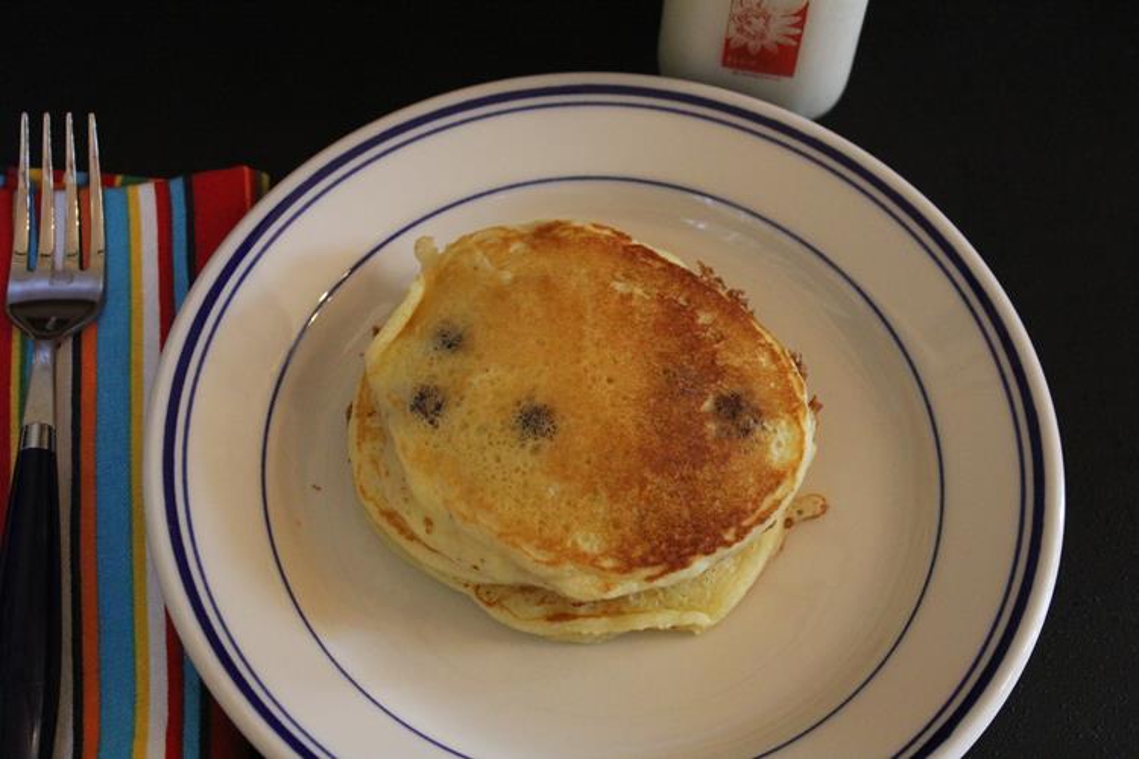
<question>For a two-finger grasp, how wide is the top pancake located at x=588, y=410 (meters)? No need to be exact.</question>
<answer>About 0.12m, judging by the image.</answer>
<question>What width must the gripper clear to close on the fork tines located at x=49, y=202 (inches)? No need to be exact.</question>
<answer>1in or so.</answer>
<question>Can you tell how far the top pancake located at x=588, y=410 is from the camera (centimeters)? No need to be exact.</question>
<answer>The top pancake located at x=588, y=410 sits about 45cm away.</answer>
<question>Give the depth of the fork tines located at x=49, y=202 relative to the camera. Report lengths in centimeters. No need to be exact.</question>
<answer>52cm or so.</answer>
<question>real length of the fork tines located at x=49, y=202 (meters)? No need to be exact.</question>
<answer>0.05m end to end.</answer>
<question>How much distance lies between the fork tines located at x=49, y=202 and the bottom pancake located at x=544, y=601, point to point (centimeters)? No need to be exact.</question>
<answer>Looks like 20cm.</answer>
